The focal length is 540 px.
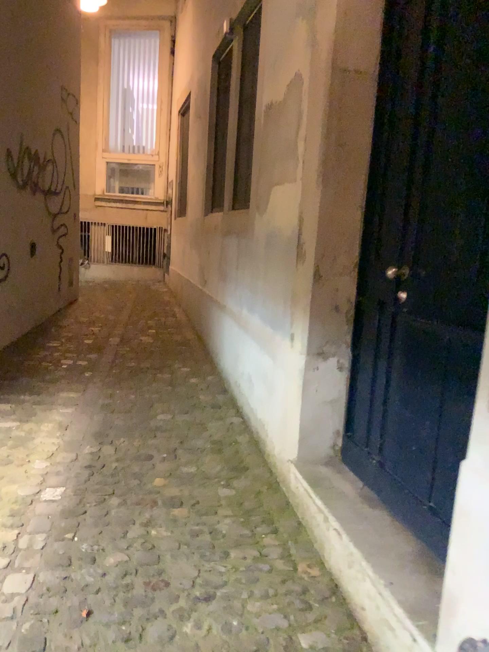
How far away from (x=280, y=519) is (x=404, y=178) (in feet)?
4.53

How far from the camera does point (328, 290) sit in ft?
7.19

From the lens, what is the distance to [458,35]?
164 cm

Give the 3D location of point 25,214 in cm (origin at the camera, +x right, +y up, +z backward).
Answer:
(-170, 82, -422)

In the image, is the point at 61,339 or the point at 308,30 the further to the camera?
the point at 61,339

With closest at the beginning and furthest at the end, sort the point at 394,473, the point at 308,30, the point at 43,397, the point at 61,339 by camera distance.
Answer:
the point at 394,473, the point at 308,30, the point at 43,397, the point at 61,339

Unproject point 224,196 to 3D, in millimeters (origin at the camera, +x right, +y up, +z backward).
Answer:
(-157, 992, -4359)

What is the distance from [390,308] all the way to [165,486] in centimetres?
120

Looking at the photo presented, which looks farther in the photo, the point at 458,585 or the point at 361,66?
the point at 361,66

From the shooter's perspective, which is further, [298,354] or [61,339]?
[61,339]

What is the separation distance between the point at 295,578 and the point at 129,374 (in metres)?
2.07

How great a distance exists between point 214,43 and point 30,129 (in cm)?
163

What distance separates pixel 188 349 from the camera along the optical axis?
425 centimetres

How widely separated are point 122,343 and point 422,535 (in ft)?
9.68

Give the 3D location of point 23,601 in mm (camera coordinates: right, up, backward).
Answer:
(-673, -861, -1646)

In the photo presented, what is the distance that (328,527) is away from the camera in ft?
6.15

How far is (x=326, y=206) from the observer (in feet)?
6.98

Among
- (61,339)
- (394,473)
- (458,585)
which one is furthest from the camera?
(61,339)

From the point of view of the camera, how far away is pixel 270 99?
2.74 metres

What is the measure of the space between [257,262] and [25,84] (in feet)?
8.35

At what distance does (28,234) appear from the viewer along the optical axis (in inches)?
169

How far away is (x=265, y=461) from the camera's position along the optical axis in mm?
2604

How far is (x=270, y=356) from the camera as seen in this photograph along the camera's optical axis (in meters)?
2.62
